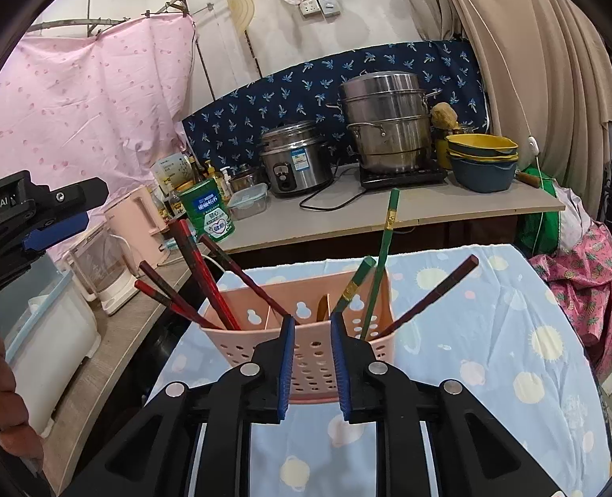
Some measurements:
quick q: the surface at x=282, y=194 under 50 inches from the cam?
Yep.
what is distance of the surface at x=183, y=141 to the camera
44.1 inches.
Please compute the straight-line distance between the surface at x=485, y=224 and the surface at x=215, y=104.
49.0 inches.
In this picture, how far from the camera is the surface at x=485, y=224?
23.8 inches.
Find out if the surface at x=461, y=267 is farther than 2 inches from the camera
Yep.
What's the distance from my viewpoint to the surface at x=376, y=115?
24.5 inches.
